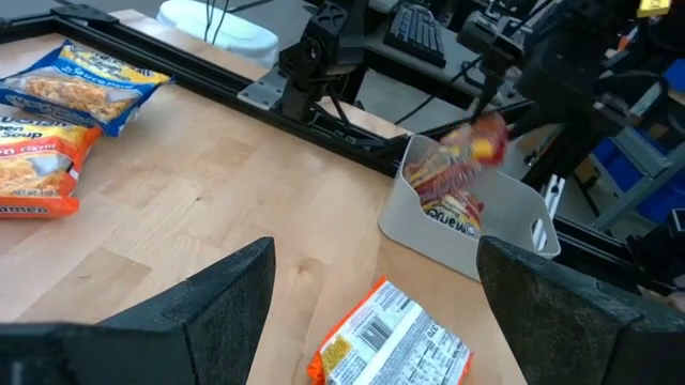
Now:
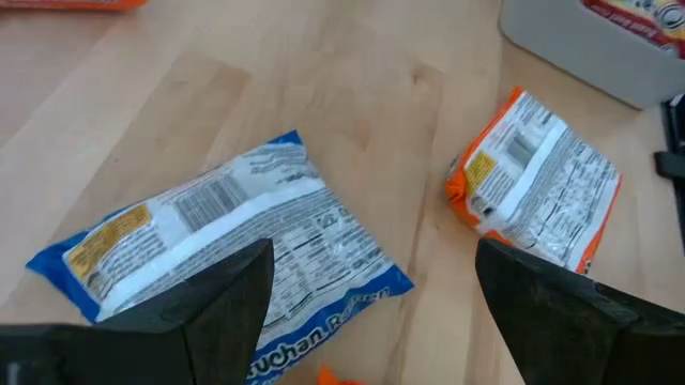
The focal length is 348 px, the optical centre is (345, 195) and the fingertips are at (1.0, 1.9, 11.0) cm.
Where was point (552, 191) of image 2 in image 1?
[403, 372]
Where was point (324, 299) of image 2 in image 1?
out of view
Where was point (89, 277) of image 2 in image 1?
out of view
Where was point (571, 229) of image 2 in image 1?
out of view
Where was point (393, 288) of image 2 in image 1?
out of view
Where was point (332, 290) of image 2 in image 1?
out of view
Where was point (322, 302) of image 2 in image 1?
out of view
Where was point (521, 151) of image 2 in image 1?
[377, 334]
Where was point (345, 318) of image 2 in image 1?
out of view
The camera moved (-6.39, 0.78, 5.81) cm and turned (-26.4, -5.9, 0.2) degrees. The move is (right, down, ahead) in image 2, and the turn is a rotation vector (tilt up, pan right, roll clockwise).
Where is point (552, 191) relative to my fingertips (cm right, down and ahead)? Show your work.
Same point in image 1: (403, 372)
Lens distortion: small
Corrected for the turn = (403, 372) rotated by (26.4, 5.9, -0.2) degrees = (433, 200)
Shift in x = 433 - 552 = -119 px
Pixels from centre = 433 - 345 = 88 px
Depth = (focal length * move right - pixels from centre * move ahead) / shift = (348 * (-6.39) - 88 * 5.81) / (-119) = (-2223.72 - 511.28) / (-119) = -2735 / (-119) = 23.0 cm
Right of the camera ≈ 13.9 cm
Down from the camera ≈ -0.3 cm
Offset = (right, down, depth) - fingertips = (13.9, -0.3, 23.0) - (1.0, 1.9, 11.0) = (12.9, -2.2, 12.0) cm
Between the fingers? no
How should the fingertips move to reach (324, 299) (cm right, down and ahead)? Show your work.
Same point in image 1: out of view, so can't triangulate
Estimated depth ≈ 15.4 cm
Right of the camera = (x - centre x) * depth / focal length = (324 - 345) * 15.4 / 348 = -0.9 cm
Down from the camera = (y - centre y) * depth / focal length = (299 - 195) * 15.4 / 348 = 4.6 cm
Offset = (right, down, depth) - fingertips = (-0.9, 4.6, 15.4) - (1.0, 1.9, 11.0) = (-1.9, 2.7, 4.4) cm
Between the fingers? no
